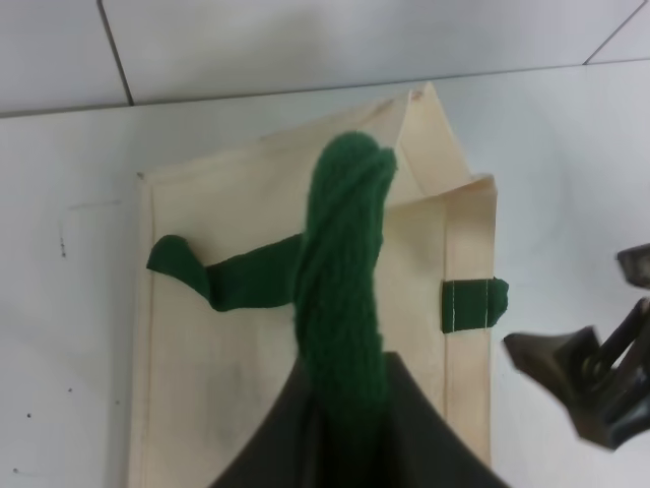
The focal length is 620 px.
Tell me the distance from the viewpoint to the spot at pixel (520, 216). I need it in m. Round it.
Along the camera's viewing axis, the spot at pixel (520, 216) is 0.53 m out.
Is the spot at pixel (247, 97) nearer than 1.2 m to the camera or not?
Yes.
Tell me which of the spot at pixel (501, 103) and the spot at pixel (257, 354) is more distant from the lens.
Of the pair the spot at pixel (501, 103) and the spot at pixel (257, 354), the one farther out is the spot at pixel (501, 103).
